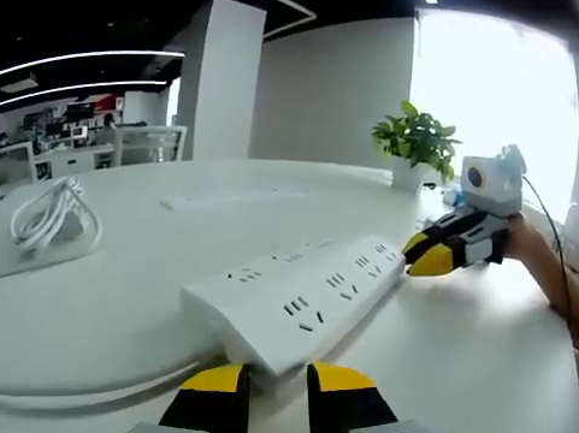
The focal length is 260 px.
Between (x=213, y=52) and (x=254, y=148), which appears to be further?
(x=254, y=148)

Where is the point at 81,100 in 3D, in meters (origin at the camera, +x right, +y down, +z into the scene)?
(-4.173, -2.611, 3.525)

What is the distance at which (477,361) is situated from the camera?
5.50 inches

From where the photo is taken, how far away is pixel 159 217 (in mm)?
332

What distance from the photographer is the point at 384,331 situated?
17.3 cm

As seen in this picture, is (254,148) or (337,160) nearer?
(337,160)

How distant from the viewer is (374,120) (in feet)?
8.090

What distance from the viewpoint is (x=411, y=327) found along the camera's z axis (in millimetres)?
180

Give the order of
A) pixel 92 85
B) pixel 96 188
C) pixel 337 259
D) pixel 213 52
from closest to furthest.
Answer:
pixel 337 259
pixel 96 188
pixel 213 52
pixel 92 85

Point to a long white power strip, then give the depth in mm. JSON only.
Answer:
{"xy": [297, 294], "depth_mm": 140}

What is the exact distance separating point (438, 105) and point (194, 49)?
113.64 inches

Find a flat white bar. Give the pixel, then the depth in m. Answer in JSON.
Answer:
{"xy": [237, 195], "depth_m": 0.487}

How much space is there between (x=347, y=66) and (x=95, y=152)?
2707mm

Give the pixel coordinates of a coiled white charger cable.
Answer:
[51,215]

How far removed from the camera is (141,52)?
3388 mm

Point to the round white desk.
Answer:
[478, 366]

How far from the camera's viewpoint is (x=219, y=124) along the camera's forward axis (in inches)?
116.91

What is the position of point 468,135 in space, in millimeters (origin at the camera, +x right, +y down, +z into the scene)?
(1649, -800, 1834)

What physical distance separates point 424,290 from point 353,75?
9.529ft

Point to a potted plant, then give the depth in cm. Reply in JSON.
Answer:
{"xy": [420, 137], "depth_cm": 83.4}

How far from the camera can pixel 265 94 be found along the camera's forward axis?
3484mm

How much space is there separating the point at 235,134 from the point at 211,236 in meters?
3.123
